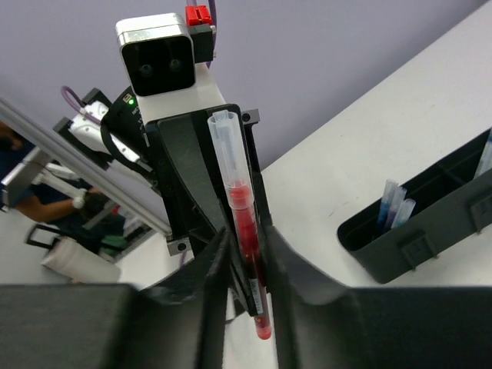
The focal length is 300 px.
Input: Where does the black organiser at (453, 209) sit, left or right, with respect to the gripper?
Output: Right.
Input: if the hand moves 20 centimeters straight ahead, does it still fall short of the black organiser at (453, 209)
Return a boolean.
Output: False
